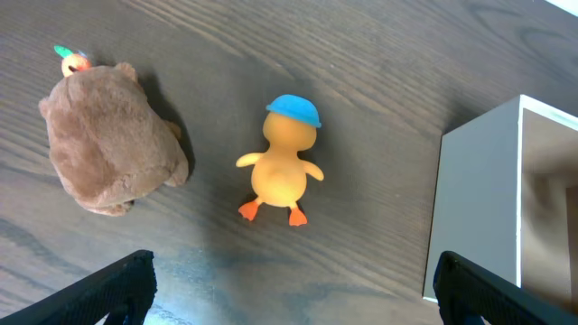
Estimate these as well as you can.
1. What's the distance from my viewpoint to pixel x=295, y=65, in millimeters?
It's 334 millimeters away.
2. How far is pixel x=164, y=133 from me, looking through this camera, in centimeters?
22.5 centimeters or so.
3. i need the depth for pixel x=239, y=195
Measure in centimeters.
27.7 centimeters.
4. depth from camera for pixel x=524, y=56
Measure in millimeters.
I'd say 429 millimeters.
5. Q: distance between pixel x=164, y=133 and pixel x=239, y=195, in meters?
Roughly 0.089 meters.
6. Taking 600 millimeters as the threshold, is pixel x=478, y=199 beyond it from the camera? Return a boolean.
False
